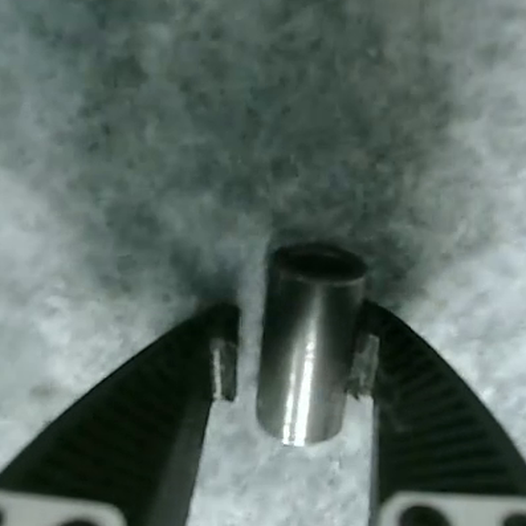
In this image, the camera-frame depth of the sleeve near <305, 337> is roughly 0.10 m.
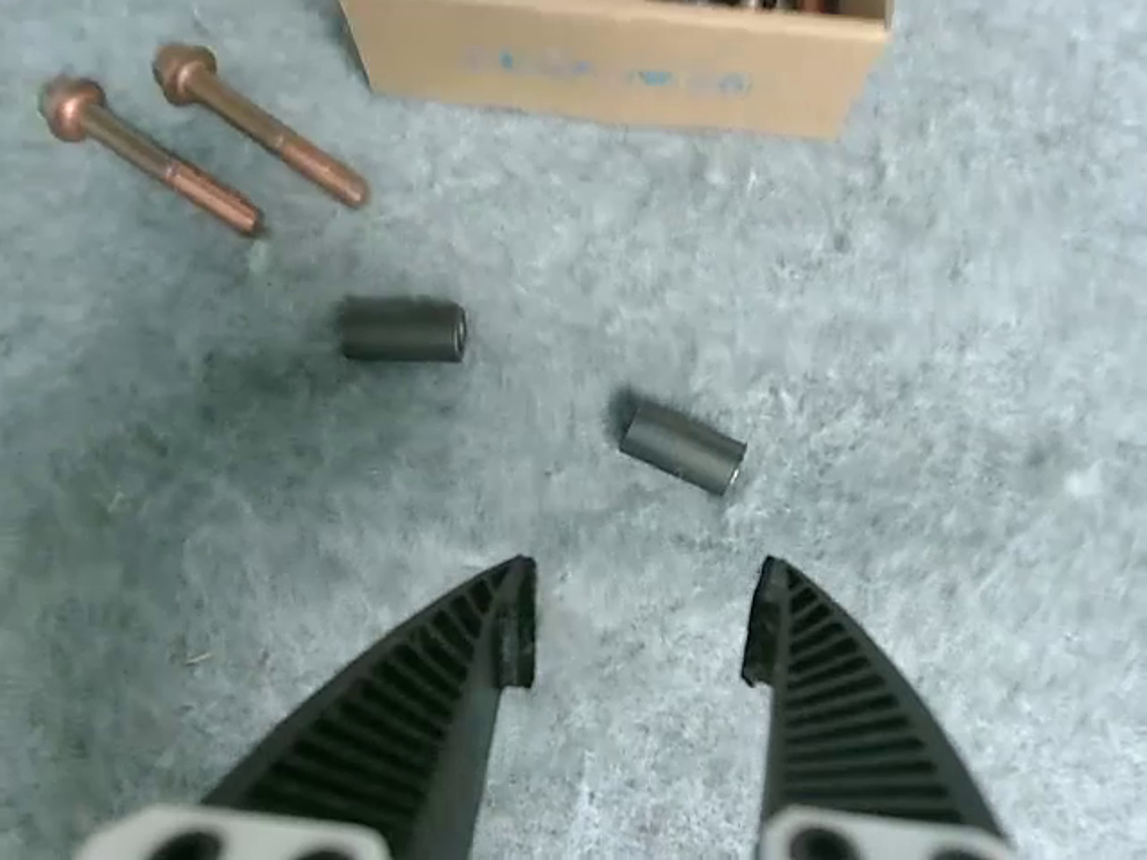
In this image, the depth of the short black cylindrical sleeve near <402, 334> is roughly 0.24 m.
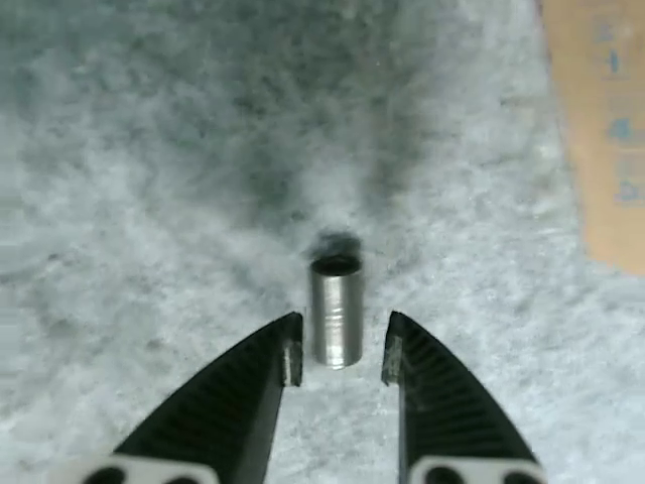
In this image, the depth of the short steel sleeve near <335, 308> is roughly 0.15 m.
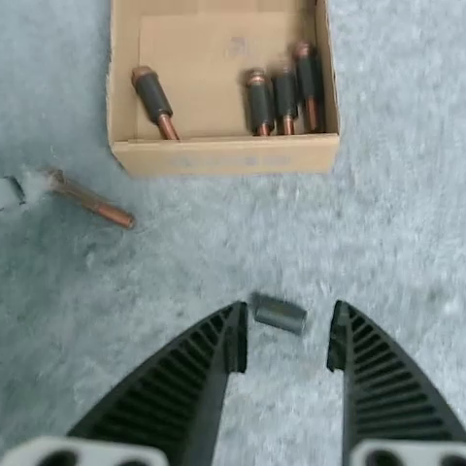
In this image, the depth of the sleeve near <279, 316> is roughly 0.30 m.
